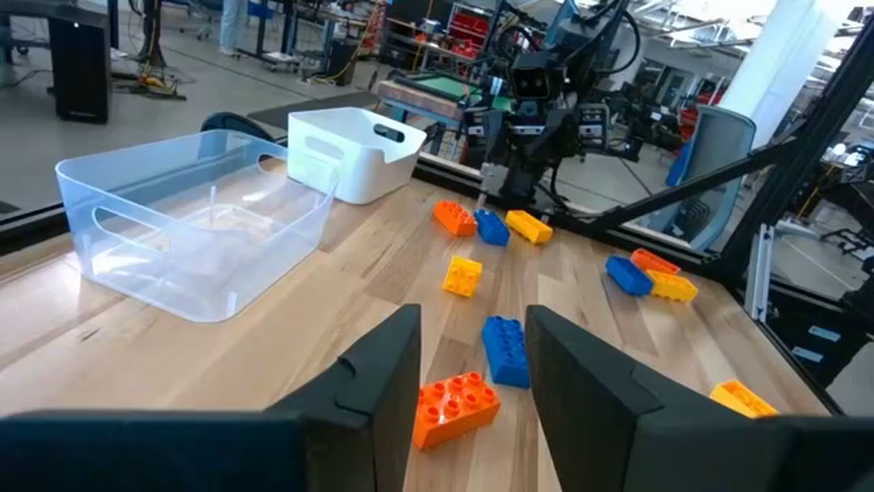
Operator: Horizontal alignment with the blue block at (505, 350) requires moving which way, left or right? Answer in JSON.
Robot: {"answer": "right"}
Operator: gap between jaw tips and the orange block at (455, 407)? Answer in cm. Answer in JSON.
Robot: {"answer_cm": 18.9}
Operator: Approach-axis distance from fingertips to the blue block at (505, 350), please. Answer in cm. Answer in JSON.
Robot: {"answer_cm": 20.8}
